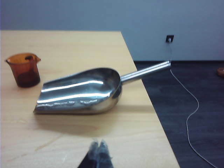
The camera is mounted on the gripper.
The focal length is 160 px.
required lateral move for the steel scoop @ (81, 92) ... left
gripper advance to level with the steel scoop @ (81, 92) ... 19.9 centimeters
